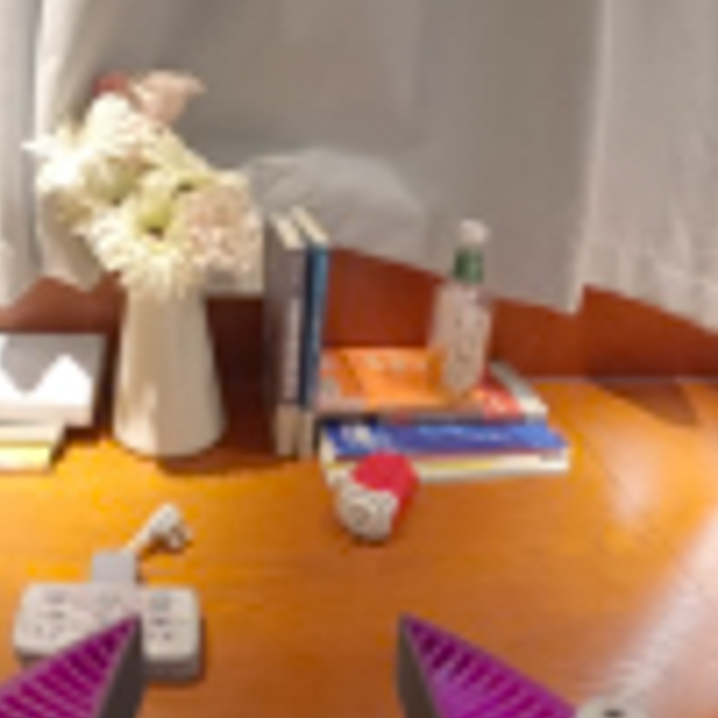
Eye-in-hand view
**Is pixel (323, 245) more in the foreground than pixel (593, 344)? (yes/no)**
Yes

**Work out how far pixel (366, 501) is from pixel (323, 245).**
~9.6 in

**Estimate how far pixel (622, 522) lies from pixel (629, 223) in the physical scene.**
~16.5 in

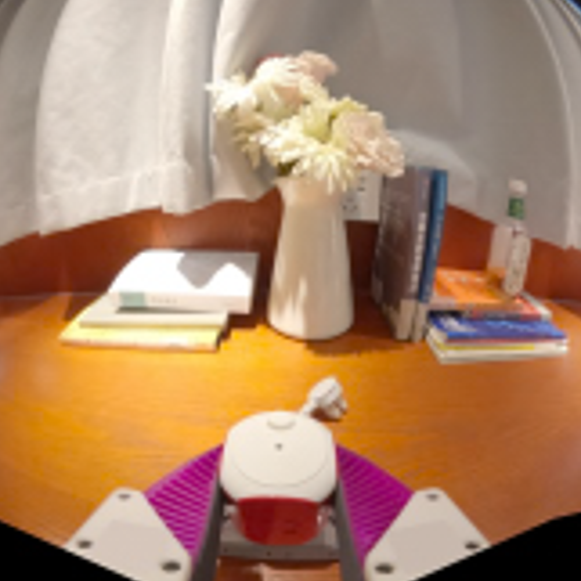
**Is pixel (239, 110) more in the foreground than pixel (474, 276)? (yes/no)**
Yes

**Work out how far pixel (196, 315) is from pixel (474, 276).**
~19.8 in

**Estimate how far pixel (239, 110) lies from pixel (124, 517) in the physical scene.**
~13.8 in

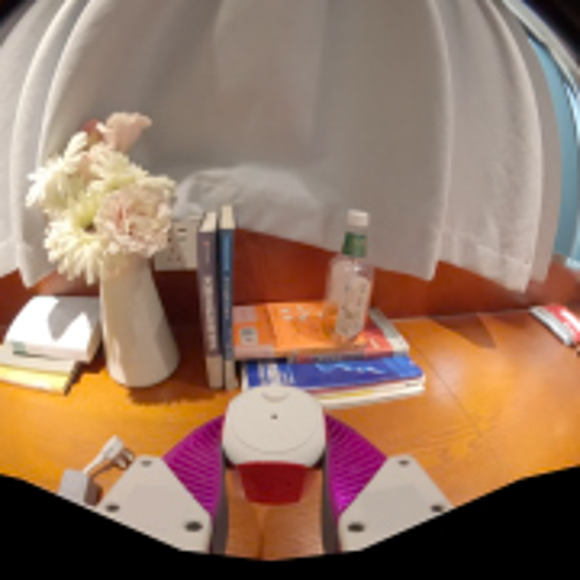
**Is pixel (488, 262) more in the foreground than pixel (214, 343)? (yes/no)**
No

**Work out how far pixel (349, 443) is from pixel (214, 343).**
~11.1 in

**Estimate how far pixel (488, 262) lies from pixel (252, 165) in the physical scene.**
~19.8 in

